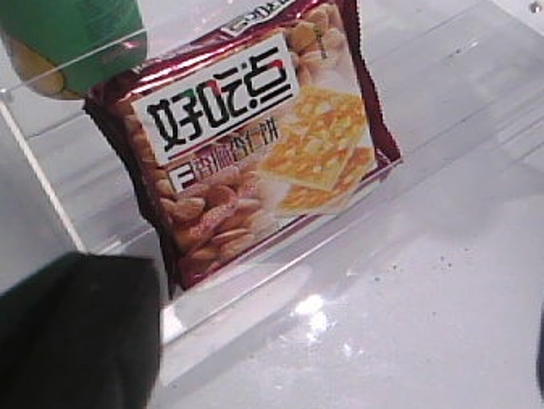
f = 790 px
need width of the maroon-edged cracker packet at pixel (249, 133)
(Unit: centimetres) 13.4
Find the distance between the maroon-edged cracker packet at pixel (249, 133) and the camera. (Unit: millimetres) 384
